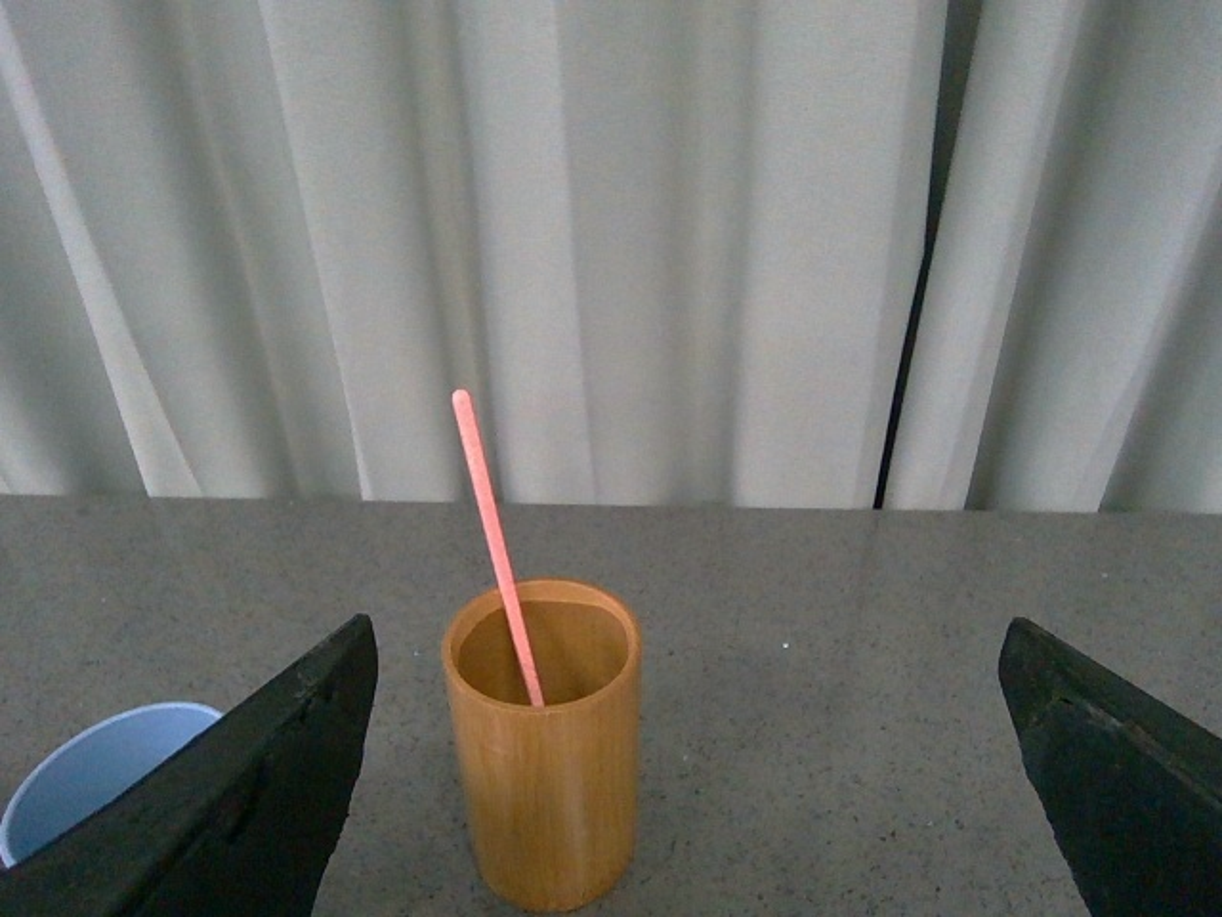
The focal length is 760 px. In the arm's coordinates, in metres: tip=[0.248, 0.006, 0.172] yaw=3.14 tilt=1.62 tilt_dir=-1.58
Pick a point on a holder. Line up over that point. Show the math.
Holder: at (547, 755)
Going straight down, the gripper lands: below the image
Gap right in the image ~ -0.036 m
Gap up in the image ~ 0.127 m
Image right, in the arm's axes = (cos(yaw), sin(yaw)) = (cos(3.14), sin(3.14)) = (-1.000, 0.002)
Image up, in the arm's axes = (-sin(yaw), cos(yaw)) = (-0.002, -1.000)
Move = gap right * image right + gap up * image up = -0.036 * (-1.000, 0.002) + 0.127 * (-0.002, -1.000) = (0.036, -0.127) m
Target = tip + move = (0.248, 0.006) + (0.036, -0.127) = (0.284, -0.121) m
Length of the move = sqrt(0.036**2 + (-0.127)**2) = 0.132 m
Lined up before the move (within 0.02 m)? 0.132 >= 0.02, so no
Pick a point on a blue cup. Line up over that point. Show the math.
Blue cup: at (86, 774)
Going straight down, the gripper lands: below the image
Gap right in the image ~ -0.219 m
Gap up in the image ~ 0.131 m
Image right, in the arm's axes = (cos(yaw), sin(yaw)) = (cos(3.14), sin(3.14)) = (-1.000, 0.002)
Image up, in the arm's axes = (-sin(yaw), cos(yaw)) = (-0.002, -1.000)
Move = gap right * image right + gap up * image up = -0.219 * (-1.000, 0.002) + 0.131 * (-0.002, -1.000) = (0.219, -0.131) m
Target = tip + move = (0.248, 0.006) + (0.219, -0.131) = (0.467, -0.125) m
Length of the move = sqrt(0.219**2 + (-0.131)**2) = 0.255 m
Lined up before the move (within 0.02 m)? 0.255 >= 0.02, so no
